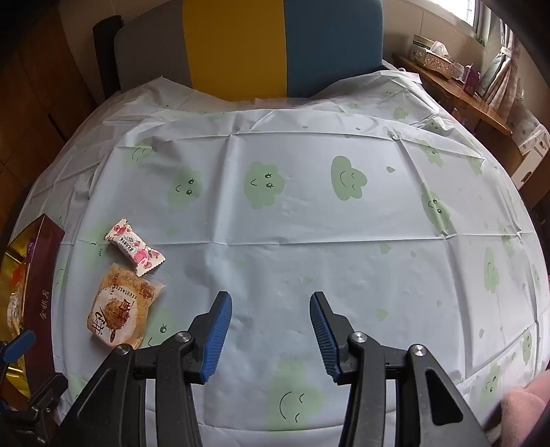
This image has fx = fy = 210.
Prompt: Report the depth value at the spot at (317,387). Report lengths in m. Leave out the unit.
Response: 0.135

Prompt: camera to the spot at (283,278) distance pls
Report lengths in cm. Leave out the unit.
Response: 18.1

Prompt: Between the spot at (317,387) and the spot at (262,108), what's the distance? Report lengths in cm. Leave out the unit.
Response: 75.0

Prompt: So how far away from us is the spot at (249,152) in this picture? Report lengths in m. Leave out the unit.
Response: 0.254

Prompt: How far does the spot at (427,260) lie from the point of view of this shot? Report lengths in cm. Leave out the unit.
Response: 17.8

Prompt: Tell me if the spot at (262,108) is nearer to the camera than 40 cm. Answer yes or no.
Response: No.

